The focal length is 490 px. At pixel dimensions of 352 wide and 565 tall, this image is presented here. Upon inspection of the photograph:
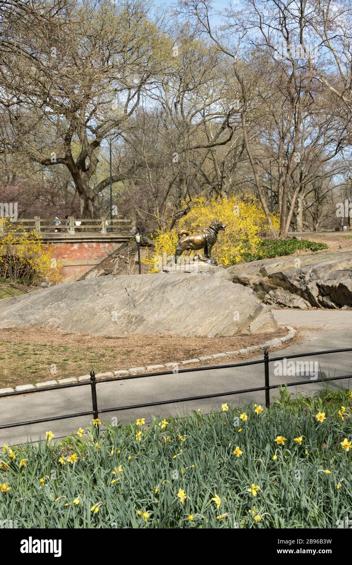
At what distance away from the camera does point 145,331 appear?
12.1 metres

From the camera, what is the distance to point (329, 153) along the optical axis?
40.6m

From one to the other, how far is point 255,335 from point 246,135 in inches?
755

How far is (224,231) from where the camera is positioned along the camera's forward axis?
24141 mm

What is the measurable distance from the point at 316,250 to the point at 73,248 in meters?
17.3

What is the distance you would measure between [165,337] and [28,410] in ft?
17.0

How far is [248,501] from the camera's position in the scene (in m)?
3.44

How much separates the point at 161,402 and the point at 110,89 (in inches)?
435

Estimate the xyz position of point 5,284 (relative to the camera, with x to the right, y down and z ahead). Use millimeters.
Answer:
(-9091, 119, 26094)

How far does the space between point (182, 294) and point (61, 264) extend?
66.8 ft

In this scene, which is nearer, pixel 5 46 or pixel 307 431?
pixel 307 431

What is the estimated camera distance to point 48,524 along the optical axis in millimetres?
3268

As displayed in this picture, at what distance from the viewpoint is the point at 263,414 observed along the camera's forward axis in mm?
4832

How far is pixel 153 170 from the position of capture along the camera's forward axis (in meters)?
36.3

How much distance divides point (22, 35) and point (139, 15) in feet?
73.2

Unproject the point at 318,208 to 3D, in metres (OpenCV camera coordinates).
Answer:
(15.21, -7.90, 52.41)

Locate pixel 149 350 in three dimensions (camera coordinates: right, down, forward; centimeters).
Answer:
(-55, 142, 1018)

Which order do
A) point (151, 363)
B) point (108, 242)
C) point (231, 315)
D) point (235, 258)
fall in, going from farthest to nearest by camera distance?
point (108, 242)
point (235, 258)
point (231, 315)
point (151, 363)

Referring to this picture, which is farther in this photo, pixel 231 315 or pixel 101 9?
pixel 101 9

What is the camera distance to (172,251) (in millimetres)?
23406

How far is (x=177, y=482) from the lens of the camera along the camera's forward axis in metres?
3.60

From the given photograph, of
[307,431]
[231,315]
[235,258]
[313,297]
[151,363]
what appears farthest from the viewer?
[235,258]

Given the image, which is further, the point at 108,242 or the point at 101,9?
the point at 108,242
